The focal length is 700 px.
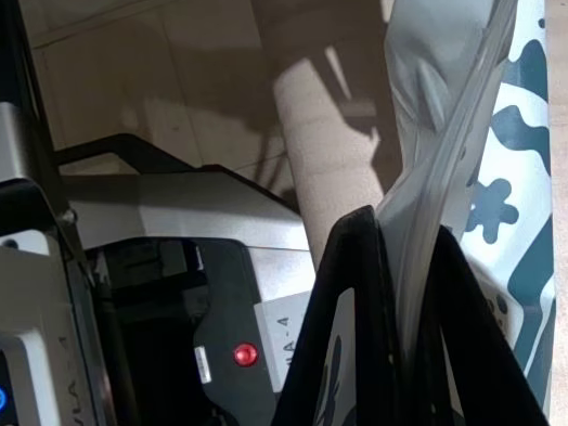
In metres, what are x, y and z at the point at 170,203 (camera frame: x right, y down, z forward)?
(-0.128, -0.011, 0.815)

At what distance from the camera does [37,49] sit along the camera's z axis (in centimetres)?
116.2

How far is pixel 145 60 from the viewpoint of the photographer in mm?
1114

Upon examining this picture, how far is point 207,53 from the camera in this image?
3.595 feet

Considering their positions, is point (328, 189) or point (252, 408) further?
point (252, 408)

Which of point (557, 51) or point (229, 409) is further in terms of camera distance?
point (229, 409)

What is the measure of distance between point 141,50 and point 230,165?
24.1 centimetres

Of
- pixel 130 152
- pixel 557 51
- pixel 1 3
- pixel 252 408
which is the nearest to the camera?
pixel 557 51

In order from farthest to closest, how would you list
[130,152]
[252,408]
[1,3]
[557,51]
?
[130,152]
[252,408]
[1,3]
[557,51]

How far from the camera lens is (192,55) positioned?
110.0cm

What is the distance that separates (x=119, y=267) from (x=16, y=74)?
0.415 metres

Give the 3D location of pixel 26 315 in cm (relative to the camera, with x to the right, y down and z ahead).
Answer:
(-13.8, 5.6, 38.2)

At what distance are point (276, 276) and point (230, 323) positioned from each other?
74 mm

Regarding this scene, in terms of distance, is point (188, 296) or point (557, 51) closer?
point (557, 51)

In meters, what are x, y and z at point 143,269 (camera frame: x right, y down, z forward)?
(-0.166, 0.068, 0.844)

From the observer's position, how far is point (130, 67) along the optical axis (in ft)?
3.664

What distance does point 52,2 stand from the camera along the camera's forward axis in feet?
3.840

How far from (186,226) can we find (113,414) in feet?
1.196

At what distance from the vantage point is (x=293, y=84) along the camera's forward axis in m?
0.295

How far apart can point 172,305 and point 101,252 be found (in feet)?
0.340

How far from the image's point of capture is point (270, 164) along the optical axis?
1044 millimetres

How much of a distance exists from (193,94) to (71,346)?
0.707 meters

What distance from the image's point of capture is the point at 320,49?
0.951ft
